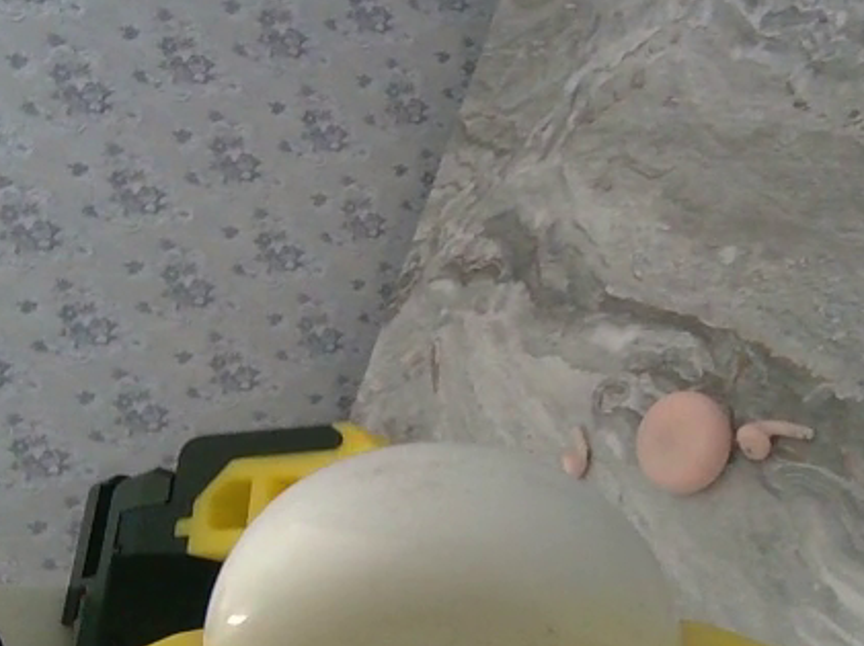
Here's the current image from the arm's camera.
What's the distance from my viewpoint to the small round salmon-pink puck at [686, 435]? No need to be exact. Approximately 38 centimetres
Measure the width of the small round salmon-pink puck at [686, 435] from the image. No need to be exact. Approximately 5 centimetres
